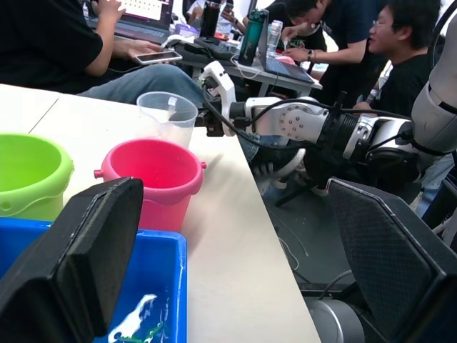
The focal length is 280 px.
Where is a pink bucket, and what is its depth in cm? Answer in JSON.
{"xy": [150, 171], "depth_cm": 34.3}
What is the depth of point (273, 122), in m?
0.40
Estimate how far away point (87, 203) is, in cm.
6.8
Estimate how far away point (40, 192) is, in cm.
23.5
